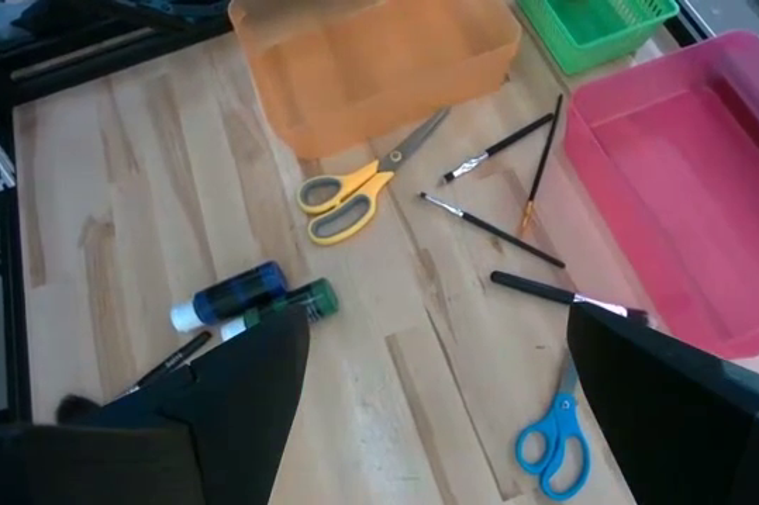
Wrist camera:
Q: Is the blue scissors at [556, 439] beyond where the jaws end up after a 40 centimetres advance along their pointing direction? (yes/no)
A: No.
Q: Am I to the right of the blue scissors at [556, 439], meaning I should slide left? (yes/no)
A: No.
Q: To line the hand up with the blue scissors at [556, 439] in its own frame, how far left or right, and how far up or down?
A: Right: 11.0 centimetres, then down: 21.5 centimetres.
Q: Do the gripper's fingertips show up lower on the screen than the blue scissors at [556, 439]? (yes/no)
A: No.
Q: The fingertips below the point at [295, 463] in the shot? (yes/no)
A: No.
